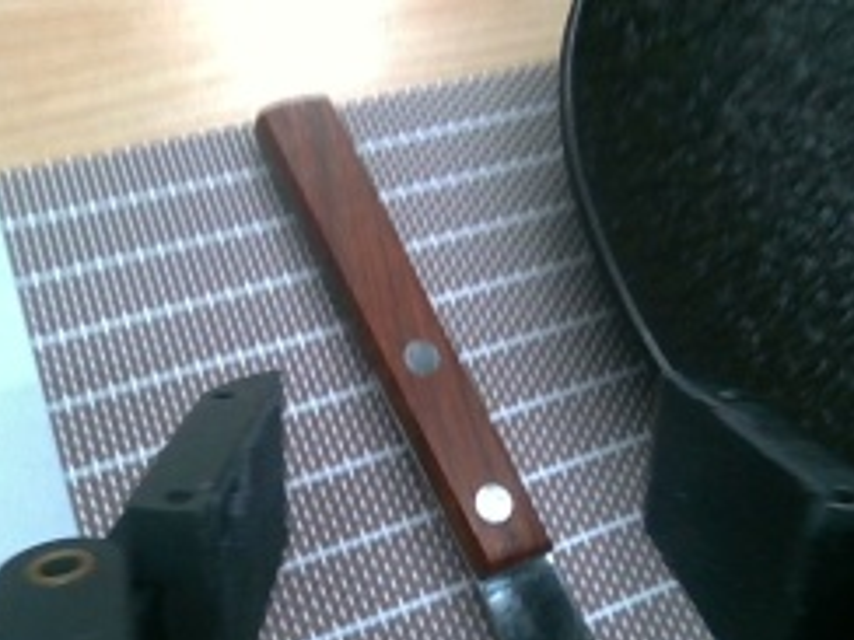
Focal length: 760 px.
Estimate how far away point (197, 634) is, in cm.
7.3
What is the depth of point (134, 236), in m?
0.144
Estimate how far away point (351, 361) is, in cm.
13.9
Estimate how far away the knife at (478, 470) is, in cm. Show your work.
Physical size ≈ 1.3 cm
Opposite edges: (436, 490), (509, 456)
Size in pixels = √((509 − 436)² + (490 − 456)²) = 81 px
Distance from the camera = focal length × physical size / size in pixels = 760 × 1.3 / 81 = 12.2 cm
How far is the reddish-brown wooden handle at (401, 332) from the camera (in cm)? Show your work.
Physical size ≈ 1.3 cm
Opposite edges: (368, 349), (434, 316)
Size in pixels = √((434 − 368)² + (349 − 316)²) = 74 px
Distance from the camera = focal length × physical size / size in pixels = 760 × 1.3 / 74 = 13.4 cm
